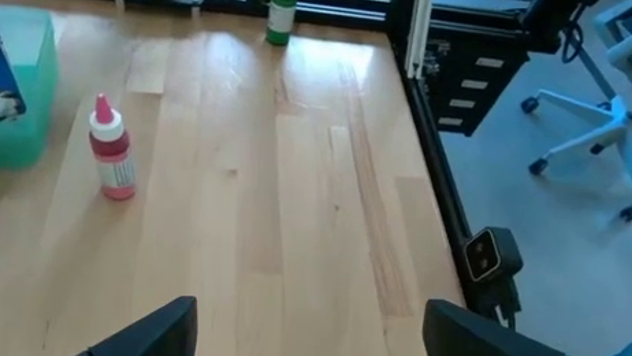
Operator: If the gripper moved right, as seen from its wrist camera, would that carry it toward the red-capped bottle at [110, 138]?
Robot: no
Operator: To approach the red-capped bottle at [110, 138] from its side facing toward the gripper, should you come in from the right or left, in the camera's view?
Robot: right
